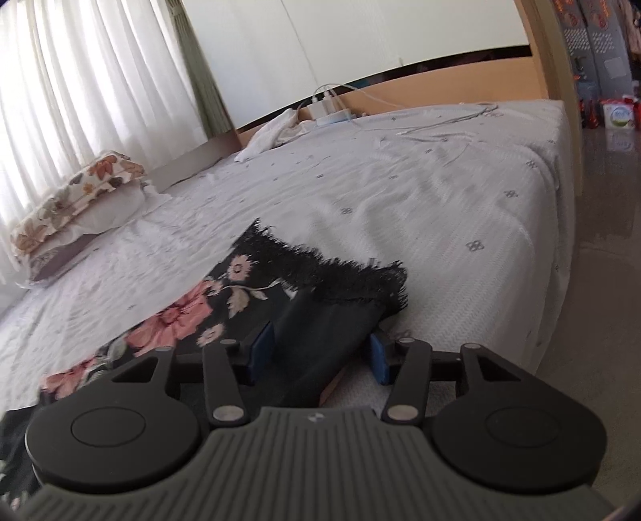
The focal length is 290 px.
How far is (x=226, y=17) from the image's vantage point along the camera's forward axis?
1.04 m

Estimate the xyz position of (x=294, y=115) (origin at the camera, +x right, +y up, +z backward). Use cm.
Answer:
(-9.1, 55.4, -109.6)

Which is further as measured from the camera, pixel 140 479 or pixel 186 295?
pixel 186 295

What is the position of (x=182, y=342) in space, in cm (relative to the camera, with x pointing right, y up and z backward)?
(-9.4, -6.1, -18.7)

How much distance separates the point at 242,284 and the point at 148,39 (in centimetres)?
193.4

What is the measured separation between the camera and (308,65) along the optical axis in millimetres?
942

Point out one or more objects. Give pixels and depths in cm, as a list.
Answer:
- floral pillow (76, 192): 90.1 cm

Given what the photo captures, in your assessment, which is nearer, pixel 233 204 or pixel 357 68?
pixel 233 204

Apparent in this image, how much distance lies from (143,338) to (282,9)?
1.17 metres

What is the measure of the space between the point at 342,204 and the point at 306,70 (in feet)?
2.97

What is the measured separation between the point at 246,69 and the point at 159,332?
1.35 m

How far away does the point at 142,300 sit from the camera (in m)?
0.33

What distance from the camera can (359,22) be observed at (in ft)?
2.31

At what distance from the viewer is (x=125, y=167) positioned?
3.295 ft

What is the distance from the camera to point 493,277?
14.8 cm

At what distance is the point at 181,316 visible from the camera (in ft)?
0.76

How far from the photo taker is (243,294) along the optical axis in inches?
8.56
